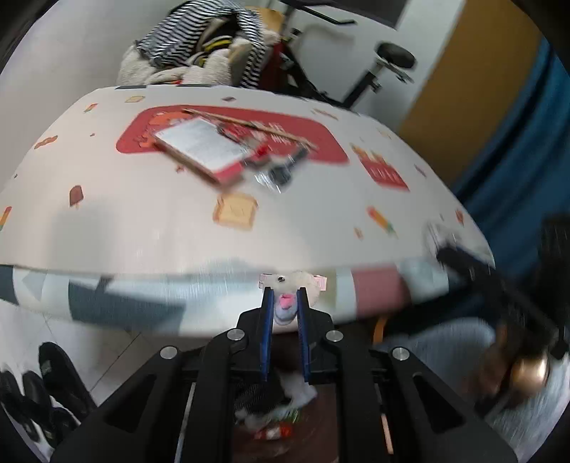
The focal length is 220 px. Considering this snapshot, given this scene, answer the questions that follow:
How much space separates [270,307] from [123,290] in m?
0.132

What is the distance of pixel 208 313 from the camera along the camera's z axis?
15.6 cm

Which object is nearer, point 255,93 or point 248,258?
point 248,258

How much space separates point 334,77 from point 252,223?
131.5 cm

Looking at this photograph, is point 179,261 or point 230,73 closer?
point 179,261

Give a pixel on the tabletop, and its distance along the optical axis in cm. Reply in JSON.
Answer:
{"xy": [143, 214], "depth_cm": 18.3}

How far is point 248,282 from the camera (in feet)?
0.581

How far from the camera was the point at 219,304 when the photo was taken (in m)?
0.161

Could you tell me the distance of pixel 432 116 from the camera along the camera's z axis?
522mm

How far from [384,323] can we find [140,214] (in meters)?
0.835

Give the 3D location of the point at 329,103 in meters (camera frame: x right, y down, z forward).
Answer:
(0.231, -0.665, 0.932)

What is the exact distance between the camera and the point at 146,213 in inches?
7.27

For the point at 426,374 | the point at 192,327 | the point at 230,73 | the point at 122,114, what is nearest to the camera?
the point at 426,374

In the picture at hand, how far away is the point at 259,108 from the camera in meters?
0.402

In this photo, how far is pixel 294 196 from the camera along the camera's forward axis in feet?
0.830

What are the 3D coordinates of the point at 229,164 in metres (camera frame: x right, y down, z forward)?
(-0.062, -0.083, 0.237)

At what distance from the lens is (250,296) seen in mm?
172

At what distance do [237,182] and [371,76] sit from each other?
98.5cm
